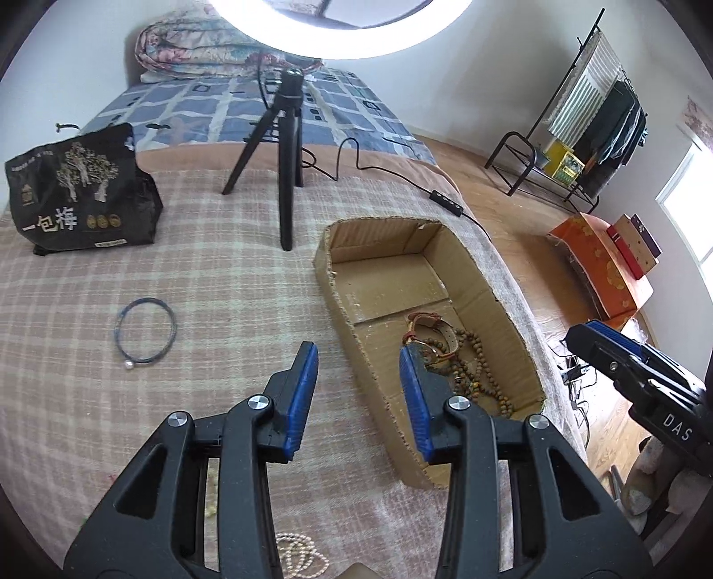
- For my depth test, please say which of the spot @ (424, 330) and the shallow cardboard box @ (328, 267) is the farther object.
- the spot @ (424, 330)
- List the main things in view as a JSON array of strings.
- ["cardboard box", "beads", "bracelet", "bag", "tripod", "ring light", "folded quilt", "clothes rack", "robot grippers"]
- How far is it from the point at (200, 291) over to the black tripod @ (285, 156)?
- ~16.6 cm
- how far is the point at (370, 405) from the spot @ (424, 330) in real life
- ~11.3 cm
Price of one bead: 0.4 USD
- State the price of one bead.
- 0.4 USD
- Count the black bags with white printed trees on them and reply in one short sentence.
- There is one black bag with printed trees.
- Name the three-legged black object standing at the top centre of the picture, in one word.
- Tripod
